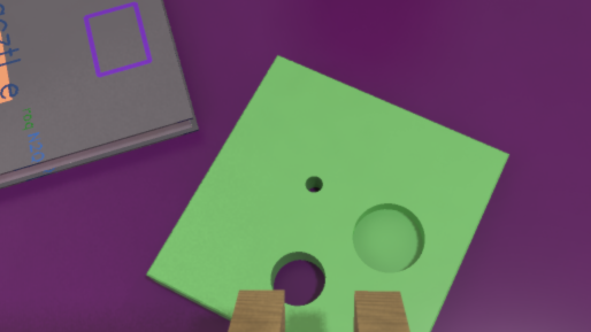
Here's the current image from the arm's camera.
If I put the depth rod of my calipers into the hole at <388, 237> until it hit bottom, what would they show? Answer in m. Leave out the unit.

0.006

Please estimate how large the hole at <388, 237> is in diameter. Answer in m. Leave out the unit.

0.022

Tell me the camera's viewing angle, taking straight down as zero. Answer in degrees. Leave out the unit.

22

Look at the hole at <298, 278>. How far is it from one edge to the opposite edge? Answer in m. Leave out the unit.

0.017

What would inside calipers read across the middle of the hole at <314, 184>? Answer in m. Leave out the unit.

0.006

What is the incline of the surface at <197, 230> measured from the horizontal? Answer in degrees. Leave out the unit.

0

